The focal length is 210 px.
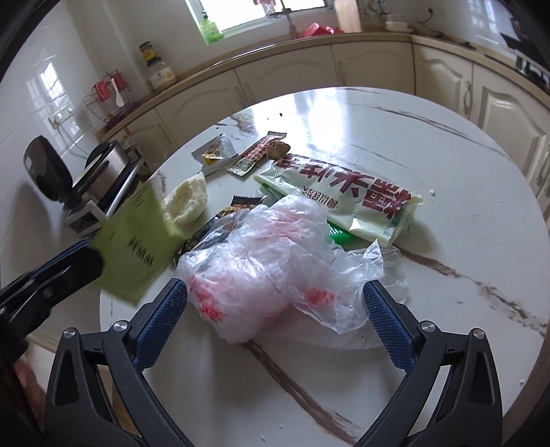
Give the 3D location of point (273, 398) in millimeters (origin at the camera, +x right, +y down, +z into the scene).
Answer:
(1, 101, 91)

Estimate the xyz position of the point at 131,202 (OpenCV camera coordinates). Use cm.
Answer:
(-10.7, -1.5, 13.5)

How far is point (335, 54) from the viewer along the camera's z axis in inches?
25.77

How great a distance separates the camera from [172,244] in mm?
168

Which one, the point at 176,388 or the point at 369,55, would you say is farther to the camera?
the point at 369,55

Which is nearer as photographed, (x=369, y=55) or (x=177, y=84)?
(x=369, y=55)

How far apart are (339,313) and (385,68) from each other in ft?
3.437

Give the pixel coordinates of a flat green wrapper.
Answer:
(137, 234)

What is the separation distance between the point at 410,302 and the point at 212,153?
27.3 cm

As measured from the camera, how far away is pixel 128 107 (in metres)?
0.909

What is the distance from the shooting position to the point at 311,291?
10.2 centimetres

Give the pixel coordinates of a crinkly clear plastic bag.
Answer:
(261, 254)

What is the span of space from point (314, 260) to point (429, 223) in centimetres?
10.1

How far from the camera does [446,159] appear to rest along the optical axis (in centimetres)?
15.7

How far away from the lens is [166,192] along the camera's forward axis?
0.277 metres

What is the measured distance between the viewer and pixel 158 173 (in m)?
0.338

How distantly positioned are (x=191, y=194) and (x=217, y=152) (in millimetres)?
98

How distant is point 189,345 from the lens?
0.127 meters

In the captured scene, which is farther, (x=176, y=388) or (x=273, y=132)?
(x=273, y=132)
